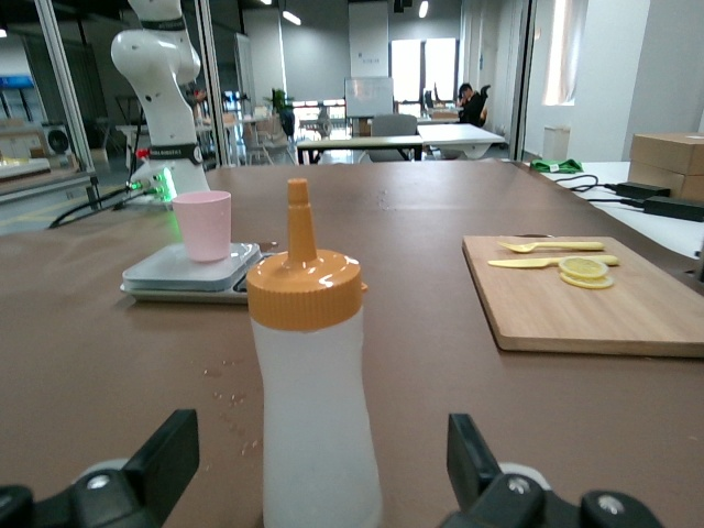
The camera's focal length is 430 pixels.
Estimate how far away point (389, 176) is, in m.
1.383
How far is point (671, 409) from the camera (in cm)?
33.0
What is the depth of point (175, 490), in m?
0.131
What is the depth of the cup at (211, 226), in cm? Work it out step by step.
Real span ≈ 6.3 cm
Edges: (179, 226), (230, 226)
Span in pixels = 230 - 179 = 51 px
Distance = focal length × real span / span in pixels = 430 × 6.3 / 51 = 53.1 cm
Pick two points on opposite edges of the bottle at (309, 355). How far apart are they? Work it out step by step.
Real span ≈ 4.8 cm
Edges: (259, 359), (361, 351)
Span in pixels = √((361 - 259)² + (359 - 351)²) = 102 px
